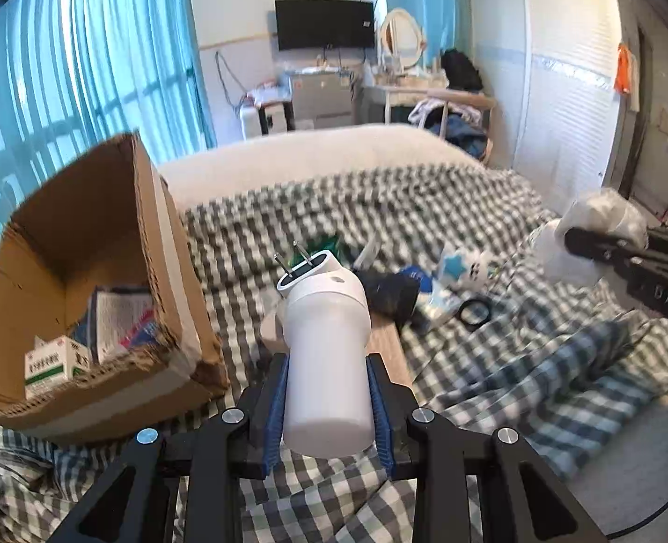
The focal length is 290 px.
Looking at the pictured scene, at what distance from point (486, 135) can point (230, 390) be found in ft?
5.912

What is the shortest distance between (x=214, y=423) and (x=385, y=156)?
43.9 centimetres

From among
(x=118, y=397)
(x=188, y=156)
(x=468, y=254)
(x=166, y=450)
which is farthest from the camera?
(x=188, y=156)

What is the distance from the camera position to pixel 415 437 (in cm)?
6.9

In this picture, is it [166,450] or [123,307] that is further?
[123,307]

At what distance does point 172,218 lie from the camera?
10.12 inches

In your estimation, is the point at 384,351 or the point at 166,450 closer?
the point at 166,450

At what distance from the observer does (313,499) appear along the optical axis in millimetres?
130

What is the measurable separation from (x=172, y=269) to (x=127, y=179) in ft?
0.640

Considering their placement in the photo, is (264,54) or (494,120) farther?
(494,120)

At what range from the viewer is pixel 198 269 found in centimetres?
32.6

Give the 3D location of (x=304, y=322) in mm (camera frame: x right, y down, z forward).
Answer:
(-11, 19, 107)

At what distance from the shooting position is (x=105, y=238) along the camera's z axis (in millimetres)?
306

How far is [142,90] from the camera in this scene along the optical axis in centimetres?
139.8

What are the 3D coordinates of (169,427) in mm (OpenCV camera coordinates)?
(-150, 141, 204)

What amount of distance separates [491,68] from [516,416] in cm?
271.9

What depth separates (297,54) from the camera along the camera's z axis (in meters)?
1.585

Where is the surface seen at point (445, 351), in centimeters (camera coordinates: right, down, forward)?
(10.5, 7.3, 25.0)

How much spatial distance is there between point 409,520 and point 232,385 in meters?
0.194

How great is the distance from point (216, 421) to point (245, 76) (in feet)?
7.032

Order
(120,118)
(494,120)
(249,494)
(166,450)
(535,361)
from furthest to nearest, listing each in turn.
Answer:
1. (494,120)
2. (120,118)
3. (535,361)
4. (249,494)
5. (166,450)

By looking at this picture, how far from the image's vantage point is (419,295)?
0.274 meters

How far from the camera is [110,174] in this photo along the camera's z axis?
25.1 centimetres
